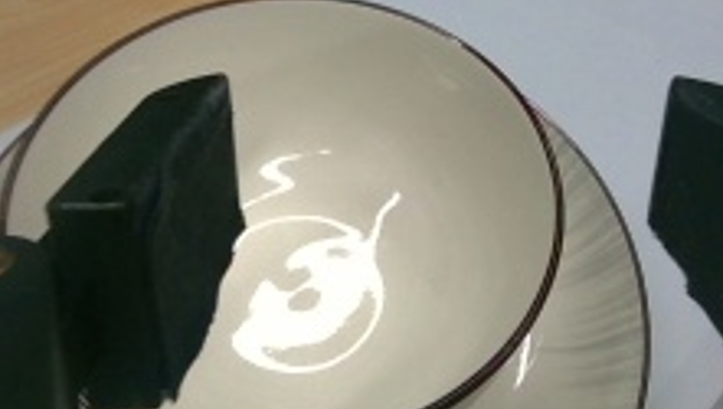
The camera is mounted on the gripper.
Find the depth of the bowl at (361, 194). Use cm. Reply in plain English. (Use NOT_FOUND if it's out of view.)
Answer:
Around 21 centimeters.
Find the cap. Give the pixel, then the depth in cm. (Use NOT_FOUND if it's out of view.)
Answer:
NOT_FOUND
